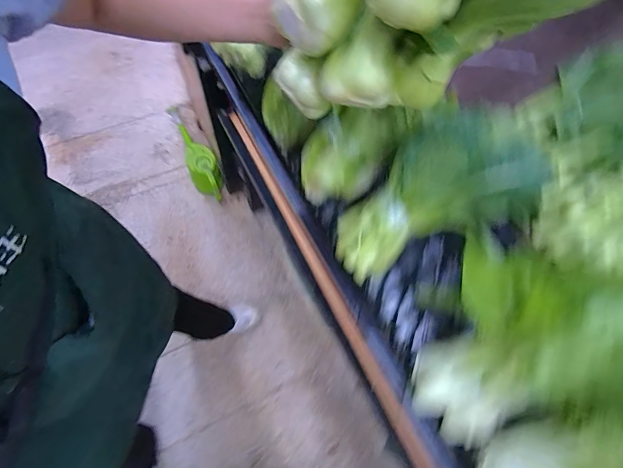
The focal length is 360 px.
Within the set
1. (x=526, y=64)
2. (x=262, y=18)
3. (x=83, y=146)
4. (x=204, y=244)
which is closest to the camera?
(x=262, y=18)

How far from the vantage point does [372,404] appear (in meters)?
1.19

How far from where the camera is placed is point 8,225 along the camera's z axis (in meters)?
0.23

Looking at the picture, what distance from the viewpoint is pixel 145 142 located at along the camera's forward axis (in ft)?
5.50

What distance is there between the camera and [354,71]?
254 mm

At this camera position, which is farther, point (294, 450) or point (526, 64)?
point (294, 450)

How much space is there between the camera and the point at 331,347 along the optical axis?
1255 millimetres

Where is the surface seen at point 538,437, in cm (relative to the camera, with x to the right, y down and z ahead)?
(21.2, 19.0, 34.4)

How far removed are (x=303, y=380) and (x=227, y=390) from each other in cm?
25.6

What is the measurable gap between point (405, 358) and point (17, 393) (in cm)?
43.9

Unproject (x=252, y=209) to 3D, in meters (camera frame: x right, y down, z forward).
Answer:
(-0.247, -0.102, 1.498)

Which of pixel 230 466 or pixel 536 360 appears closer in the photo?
pixel 536 360

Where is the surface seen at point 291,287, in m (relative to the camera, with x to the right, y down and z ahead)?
(-0.079, 0.206, 1.387)

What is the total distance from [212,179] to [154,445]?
36.70 inches

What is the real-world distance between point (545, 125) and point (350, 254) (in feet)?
1.02

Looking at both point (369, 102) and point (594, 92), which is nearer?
point (369, 102)

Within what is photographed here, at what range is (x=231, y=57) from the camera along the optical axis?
617 millimetres

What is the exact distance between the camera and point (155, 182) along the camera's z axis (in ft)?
5.12

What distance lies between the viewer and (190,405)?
3.915 feet

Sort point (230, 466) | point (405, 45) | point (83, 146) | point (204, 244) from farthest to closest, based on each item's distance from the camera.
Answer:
point (83, 146) > point (204, 244) > point (230, 466) > point (405, 45)

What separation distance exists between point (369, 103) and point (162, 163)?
60.58 inches

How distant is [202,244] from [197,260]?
0.248ft

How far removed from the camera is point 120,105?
177.0 centimetres
